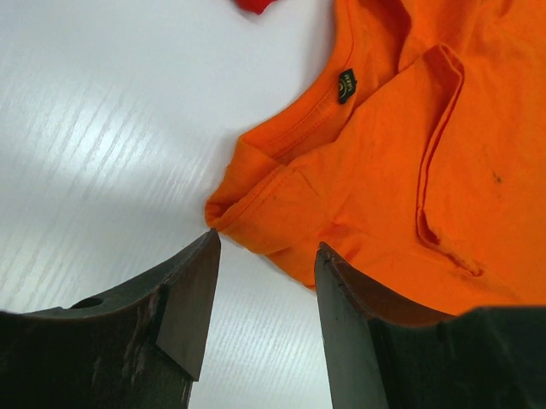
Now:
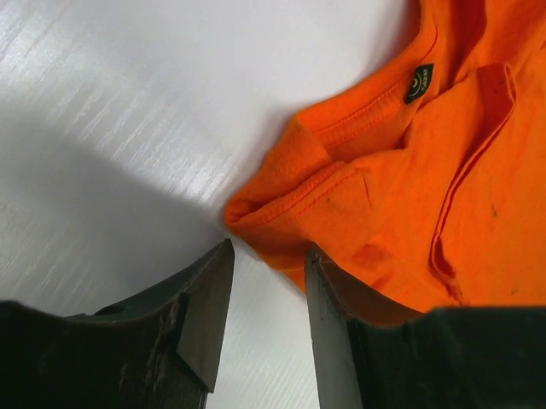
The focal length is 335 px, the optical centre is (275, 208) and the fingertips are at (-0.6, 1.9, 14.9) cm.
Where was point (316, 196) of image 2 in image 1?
[264, 197]
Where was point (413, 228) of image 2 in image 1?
[383, 205]
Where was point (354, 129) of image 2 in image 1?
[300, 135]
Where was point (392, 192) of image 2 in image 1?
[342, 178]
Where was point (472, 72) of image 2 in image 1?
[419, 57]
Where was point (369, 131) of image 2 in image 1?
[315, 133]
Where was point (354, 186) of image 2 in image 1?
[294, 182]
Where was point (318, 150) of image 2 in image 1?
[265, 160]
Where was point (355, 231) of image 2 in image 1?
[308, 217]
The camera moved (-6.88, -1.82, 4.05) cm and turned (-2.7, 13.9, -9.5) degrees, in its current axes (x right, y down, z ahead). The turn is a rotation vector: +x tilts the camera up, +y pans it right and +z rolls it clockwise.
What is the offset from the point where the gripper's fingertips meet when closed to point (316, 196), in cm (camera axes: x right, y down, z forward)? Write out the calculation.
Same point in image 1: (264, 197)
Lens distortion: small
Without the rotation = (264, 197) rotated by (2.7, -13.9, 9.5) degrees = (184, 172)
Shift in x = 184 - 316 = -132 px
Pixels from centre = 184 - 275 = -91 px
Depth = (focal length * move right - pixels from centre * move ahead) / shift = (335 * (-6.88) - (-91) * 4.05) / (-132) = (-2304.8 - (-368.55)) / (-132) = -1936.25 / (-132) = 14.7 cm
Right of the camera = (x - centre x) * depth / focal length = (316 - 275) * 14.7 / 335 = 1.8 cm
Down from the camera = (y - centre y) * depth / focal length = (196 - 208) * 14.7 / 335 = -0.5 cm
Offset = (right, down, depth) - fingertips = (1.8, -0.5, 14.7) - (-0.6, 1.9, 14.9) = (2.4, -2.4, -0.2) cm
Would closing now pinch that exact spot? no
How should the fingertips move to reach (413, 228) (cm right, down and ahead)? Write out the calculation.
Same point in image 1: (383, 205)
Lens distortion: small
Without the rotation = (383, 205) rotated by (2.7, -13.9, 9.5) degrees = (299, 200)
Shift in x = 299 - 413 = -114 px
Pixels from centre = 299 - 275 = 24 px
Depth = (focal length * move right - pixels from centre * move ahead) / shift = (335 * (-6.88) - 24 * 4.05) / (-114) = (-2304.8 - 97.2) / (-114) = -2402 / (-114) = 21.1 cm
Right of the camera = (x - centre x) * depth / focal length = (413 - 275) * 21.1 / 335 = 8.7 cm
Down from the camera = (y - centre y) * depth / focal length = (228 - 208) * 21.1 / 335 = 1.3 cm
Offset = (right, down, depth) - fingertips = (8.7, 1.3, 21.1) - (-0.6, 1.9, 14.9) = (9.3, -0.6, 6.2) cm
Would closing now pinch that exact spot? no
